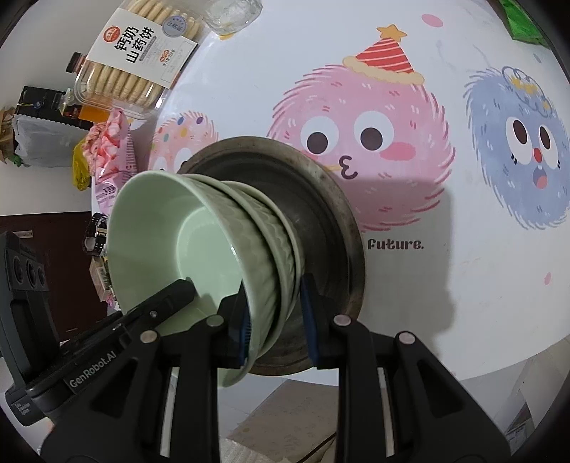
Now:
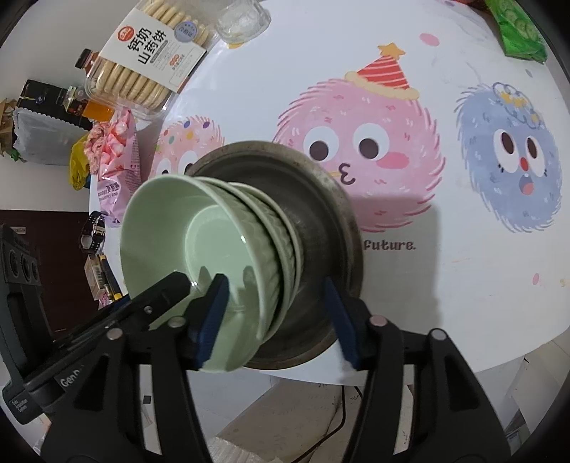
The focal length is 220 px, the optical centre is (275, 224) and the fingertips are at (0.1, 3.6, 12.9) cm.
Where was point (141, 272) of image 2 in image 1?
[132, 281]
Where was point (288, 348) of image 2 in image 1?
[288, 354]
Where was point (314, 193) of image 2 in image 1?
[311, 191]
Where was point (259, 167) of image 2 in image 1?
[251, 163]
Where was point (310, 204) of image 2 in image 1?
[308, 201]
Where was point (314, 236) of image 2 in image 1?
[314, 235]
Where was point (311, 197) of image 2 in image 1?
[308, 195]
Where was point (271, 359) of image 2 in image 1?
[271, 365]
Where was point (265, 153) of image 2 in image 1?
[256, 149]
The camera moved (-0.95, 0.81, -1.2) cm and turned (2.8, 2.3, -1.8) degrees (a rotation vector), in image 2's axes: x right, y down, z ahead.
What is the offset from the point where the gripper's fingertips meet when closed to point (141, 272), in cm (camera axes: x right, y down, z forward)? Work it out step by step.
Match in image 1: (132, 281)
Lens distortion: too large to triangulate
Depth ≈ 13.8 cm
Right of the camera ≈ -9.9 cm
Down from the camera ≈ 3.6 cm
Offset = (right, down, depth) - fingertips = (-9.9, 3.6, 13.8) - (0.1, 3.6, 12.9) = (-10.0, 0.0, 0.9) cm
Between the fingers? no
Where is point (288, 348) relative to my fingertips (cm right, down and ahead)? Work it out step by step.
Match in image 1: (288, 354)
Lens distortion: too large to triangulate
Depth ≈ 15.2 cm
Right of the camera ≈ 1.0 cm
Down from the camera ≈ 9.8 cm
Offset = (right, down, depth) - fingertips = (1.0, 9.8, 15.2) - (0.1, 3.6, 12.9) = (0.9, 6.2, 2.3) cm
Between the fingers? no
